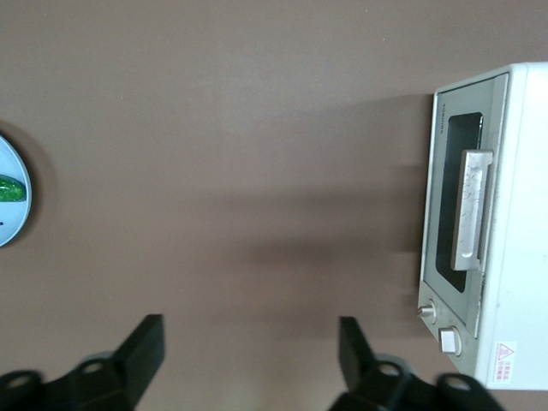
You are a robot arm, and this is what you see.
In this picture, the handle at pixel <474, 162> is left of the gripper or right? right
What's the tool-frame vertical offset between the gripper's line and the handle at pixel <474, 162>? 7.4 cm up
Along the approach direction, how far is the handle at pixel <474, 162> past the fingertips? approx. 20.2 cm
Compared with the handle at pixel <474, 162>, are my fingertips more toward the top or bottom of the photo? bottom
